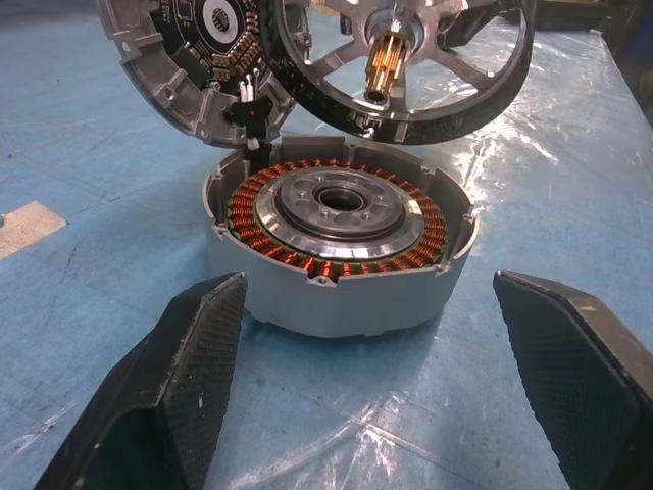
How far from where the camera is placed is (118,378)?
0.209 feet

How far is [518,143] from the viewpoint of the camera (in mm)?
290

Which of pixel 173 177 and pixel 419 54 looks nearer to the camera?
pixel 419 54

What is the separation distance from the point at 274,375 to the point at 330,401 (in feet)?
0.060

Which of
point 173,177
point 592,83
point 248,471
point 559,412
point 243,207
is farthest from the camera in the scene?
point 592,83

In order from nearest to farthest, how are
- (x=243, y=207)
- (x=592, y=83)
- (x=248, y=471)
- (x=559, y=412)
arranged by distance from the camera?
(x=559, y=412) → (x=248, y=471) → (x=243, y=207) → (x=592, y=83)

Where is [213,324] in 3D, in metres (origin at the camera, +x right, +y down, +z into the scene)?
(-0.022, 0.014, 0.079)

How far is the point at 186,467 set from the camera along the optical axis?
6.6cm

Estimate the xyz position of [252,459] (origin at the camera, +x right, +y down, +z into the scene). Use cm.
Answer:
(-1.9, 5.3, 10.2)

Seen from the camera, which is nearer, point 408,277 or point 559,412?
point 559,412

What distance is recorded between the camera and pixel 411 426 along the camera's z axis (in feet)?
0.374

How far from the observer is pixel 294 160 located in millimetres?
177

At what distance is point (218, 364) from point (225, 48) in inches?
4.96

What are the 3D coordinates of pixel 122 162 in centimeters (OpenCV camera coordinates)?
(-10.6, -4.6, 20.8)

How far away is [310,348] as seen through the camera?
131 millimetres

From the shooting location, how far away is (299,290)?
11.2 cm

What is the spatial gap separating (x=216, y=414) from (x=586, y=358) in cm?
7.0

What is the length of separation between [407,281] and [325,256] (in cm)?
2.6

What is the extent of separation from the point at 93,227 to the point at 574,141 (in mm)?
326

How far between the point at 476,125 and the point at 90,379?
151 millimetres

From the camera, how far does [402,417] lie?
0.380ft

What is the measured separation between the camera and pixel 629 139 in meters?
0.322

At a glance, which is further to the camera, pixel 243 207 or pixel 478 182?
pixel 478 182
